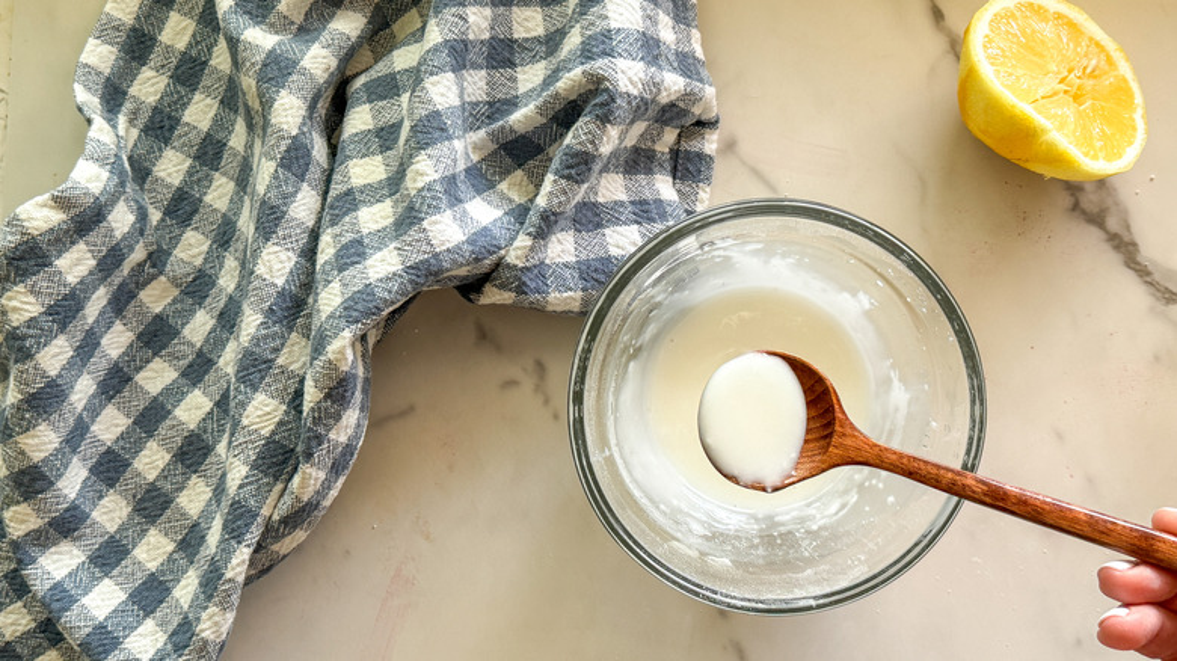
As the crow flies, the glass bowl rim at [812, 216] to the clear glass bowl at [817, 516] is 11.0 cm.
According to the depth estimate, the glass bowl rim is 52.1 cm from the camera.
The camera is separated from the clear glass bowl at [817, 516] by 55.3 cm.
